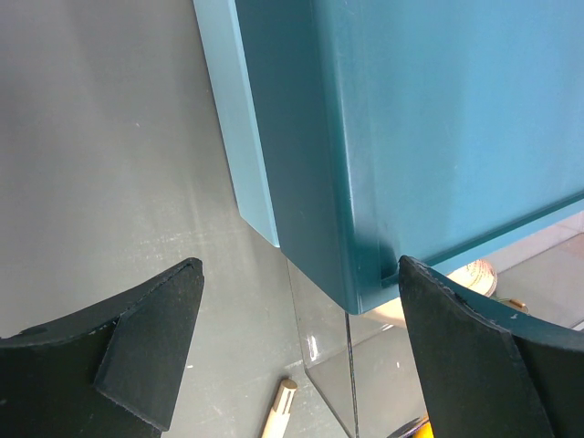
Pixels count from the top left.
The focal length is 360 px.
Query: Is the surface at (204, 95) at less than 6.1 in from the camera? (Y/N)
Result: N
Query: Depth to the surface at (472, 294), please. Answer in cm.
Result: 10.0 cm
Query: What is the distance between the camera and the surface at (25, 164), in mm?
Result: 215 mm
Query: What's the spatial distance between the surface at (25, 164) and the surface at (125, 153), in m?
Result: 0.057 m
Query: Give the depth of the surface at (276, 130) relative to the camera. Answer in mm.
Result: 176 mm
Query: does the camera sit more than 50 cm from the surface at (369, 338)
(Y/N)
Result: N
